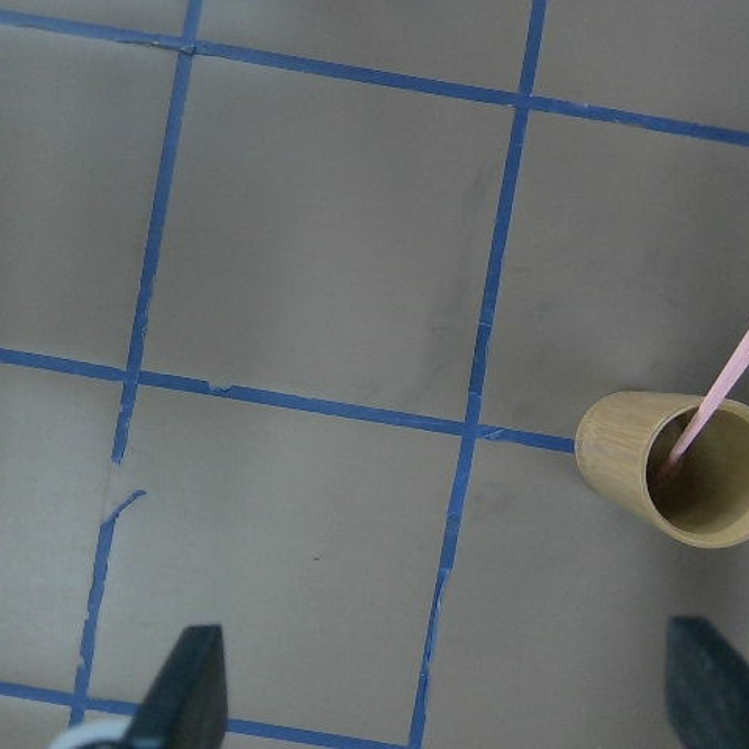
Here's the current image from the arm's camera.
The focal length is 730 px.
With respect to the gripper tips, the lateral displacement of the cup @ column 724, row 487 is 8 inches to the right.
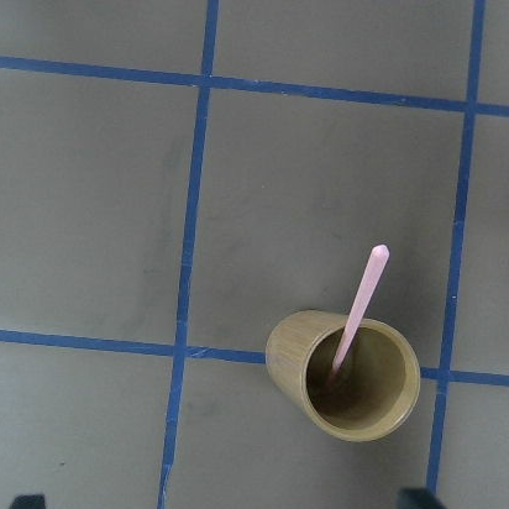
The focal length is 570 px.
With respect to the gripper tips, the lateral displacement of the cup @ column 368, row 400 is 5 inches to the right.
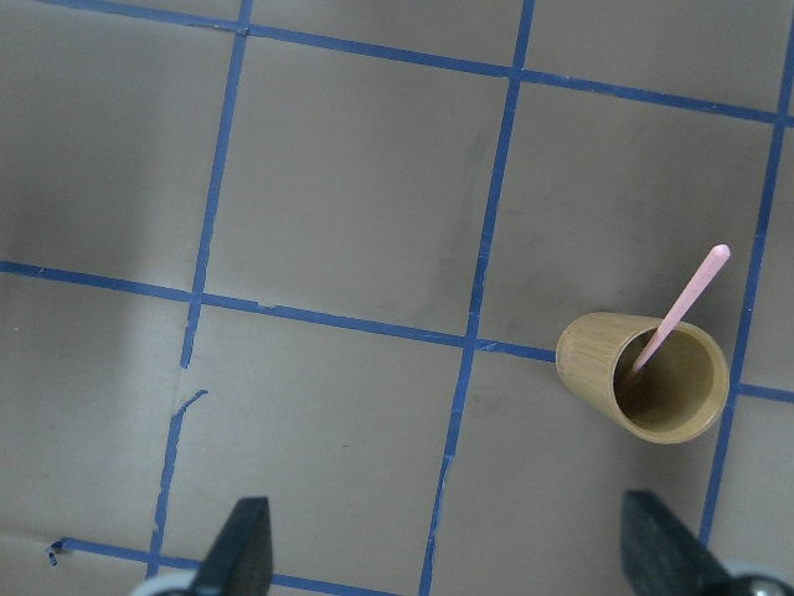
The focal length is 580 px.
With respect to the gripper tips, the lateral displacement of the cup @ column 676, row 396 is 8 inches to the right.
